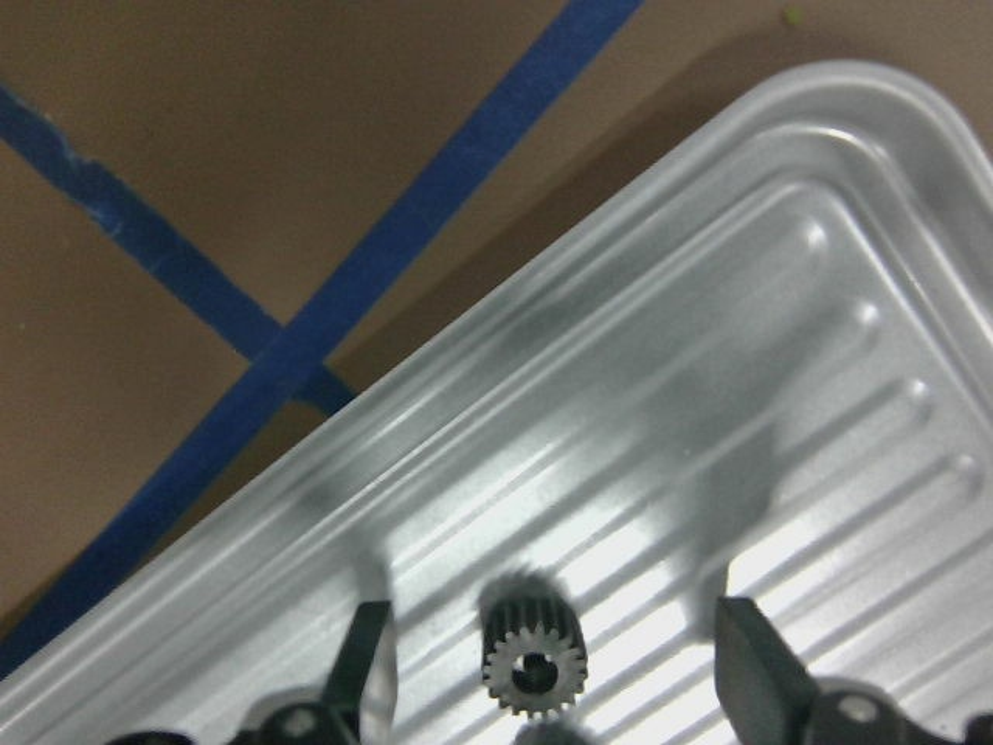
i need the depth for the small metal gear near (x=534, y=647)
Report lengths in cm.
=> 14.3 centimetres
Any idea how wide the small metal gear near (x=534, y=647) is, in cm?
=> 2.0 centimetres
